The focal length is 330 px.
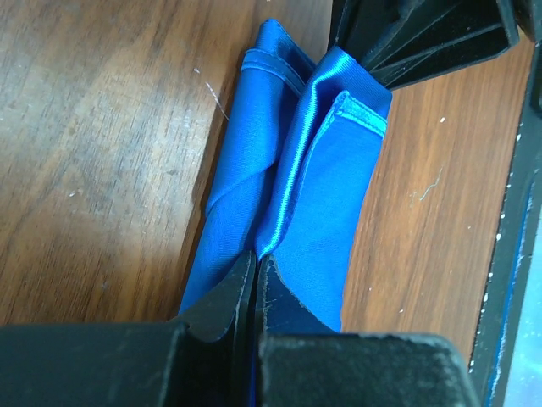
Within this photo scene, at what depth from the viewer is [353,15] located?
0.129 meters

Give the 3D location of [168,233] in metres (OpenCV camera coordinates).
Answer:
(-0.043, 0.011, 0.131)

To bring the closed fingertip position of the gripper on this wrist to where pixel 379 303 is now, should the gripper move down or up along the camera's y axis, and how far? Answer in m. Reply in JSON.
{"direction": "down", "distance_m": 0.043}

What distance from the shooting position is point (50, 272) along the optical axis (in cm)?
10.8

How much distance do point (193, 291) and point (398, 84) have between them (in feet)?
0.400

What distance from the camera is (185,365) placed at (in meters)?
0.039

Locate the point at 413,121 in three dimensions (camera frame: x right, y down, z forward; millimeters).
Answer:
(98, -60, 234)

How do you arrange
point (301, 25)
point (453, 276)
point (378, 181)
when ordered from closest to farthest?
point (301, 25) < point (378, 181) < point (453, 276)

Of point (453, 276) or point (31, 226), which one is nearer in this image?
point (31, 226)

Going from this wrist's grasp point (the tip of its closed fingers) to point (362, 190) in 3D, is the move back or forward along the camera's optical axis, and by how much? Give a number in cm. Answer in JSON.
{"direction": "forward", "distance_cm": 2.2}

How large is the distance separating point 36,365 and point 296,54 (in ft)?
0.471

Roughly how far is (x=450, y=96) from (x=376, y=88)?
16.3cm

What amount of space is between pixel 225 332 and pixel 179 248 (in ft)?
0.253

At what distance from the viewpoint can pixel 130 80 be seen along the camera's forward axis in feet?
0.387

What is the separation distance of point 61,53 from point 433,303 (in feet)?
0.966

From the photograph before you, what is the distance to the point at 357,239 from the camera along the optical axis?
0.206m

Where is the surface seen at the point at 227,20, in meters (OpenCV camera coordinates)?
(-0.021, -0.079, 0.139)

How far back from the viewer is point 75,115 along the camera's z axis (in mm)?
109

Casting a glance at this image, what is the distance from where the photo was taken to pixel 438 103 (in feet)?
0.833

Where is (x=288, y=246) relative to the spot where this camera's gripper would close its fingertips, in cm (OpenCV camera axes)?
(1.3, -0.6, 0.0)

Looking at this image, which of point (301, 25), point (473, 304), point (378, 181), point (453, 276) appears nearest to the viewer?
point (301, 25)

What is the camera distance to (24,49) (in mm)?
99

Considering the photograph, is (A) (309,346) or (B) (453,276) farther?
(B) (453,276)

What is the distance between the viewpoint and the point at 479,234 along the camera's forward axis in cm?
32.5

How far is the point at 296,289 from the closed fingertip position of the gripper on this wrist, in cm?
2.3

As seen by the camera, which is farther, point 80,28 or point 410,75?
point 410,75

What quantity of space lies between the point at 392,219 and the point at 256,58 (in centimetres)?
14.6
